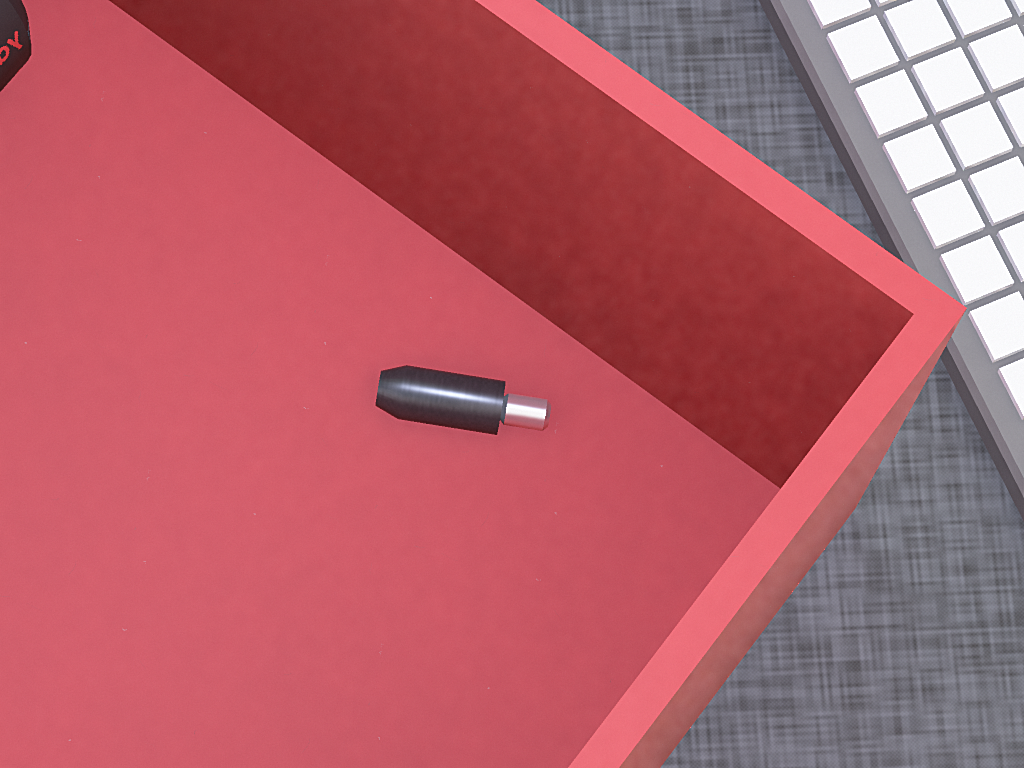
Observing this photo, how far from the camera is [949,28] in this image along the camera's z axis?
3.652ft

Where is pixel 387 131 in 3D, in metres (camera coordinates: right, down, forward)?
(-0.035, -0.071, 1.050)

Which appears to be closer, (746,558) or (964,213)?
(746,558)

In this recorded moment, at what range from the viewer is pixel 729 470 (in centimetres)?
107.8

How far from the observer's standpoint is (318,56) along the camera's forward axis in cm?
103.7

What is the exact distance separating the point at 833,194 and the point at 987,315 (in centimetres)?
6.2

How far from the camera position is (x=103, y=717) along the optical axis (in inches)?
40.97

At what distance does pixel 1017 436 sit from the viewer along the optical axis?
1.076m

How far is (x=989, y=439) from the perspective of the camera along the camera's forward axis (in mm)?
1082

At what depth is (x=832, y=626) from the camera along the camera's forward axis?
106.8cm

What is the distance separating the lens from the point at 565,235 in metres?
1.026

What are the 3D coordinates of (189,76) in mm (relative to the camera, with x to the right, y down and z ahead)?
(-95, -91, 1105)

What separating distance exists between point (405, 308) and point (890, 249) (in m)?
0.144

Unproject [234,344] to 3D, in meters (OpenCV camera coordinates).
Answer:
(-0.080, -0.011, 1.079)

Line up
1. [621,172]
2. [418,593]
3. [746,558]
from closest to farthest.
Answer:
[746,558] → [621,172] → [418,593]

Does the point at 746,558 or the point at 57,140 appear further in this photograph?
the point at 57,140

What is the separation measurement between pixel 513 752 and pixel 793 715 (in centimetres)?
8.1

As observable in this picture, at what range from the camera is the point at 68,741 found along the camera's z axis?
1038mm

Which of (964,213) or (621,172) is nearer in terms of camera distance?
(621,172)

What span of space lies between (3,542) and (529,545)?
149mm

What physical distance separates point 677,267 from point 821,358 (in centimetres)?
4.6

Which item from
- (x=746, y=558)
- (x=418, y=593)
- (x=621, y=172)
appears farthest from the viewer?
(x=418, y=593)

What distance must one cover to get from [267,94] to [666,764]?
0.741ft
